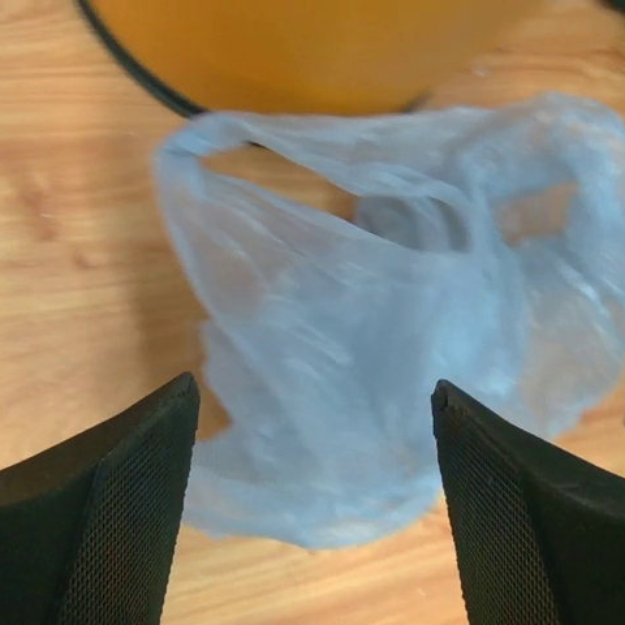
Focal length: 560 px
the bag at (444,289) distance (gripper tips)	99 mm.
